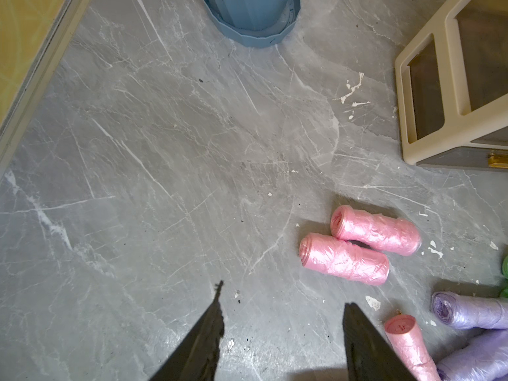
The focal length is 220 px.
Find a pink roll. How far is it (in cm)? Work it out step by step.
Position in the image: (388, 234)
Edge pixels: (331, 219), (421, 242)
Size in the image = sqrt((421 - 331)^2 + (242 - 219)^2) = 93 px
Actual size: about 10.7 cm
Distance = focal length * actual size / size in the image = 220 * 10.7 / 93 = 25.3 cm
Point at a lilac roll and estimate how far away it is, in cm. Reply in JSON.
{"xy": [463, 312], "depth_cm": 25.7}
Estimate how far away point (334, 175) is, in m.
0.294
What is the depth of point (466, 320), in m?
0.257
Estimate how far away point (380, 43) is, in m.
0.345
